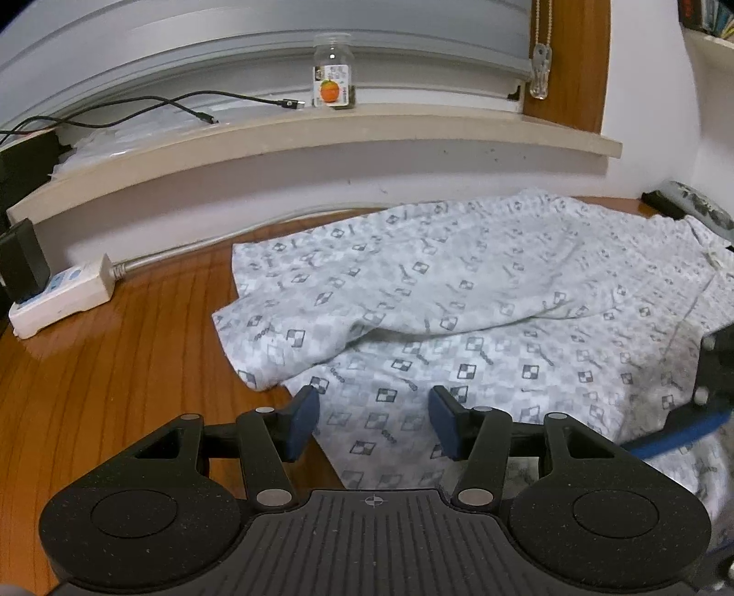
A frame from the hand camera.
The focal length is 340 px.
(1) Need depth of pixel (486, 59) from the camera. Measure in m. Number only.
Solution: 0.353
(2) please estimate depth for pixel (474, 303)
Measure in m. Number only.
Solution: 0.208
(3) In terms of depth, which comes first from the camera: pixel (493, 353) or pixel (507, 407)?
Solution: pixel (507, 407)
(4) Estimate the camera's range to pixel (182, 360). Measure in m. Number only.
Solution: 0.185
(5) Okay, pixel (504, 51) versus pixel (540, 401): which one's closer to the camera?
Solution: pixel (540, 401)
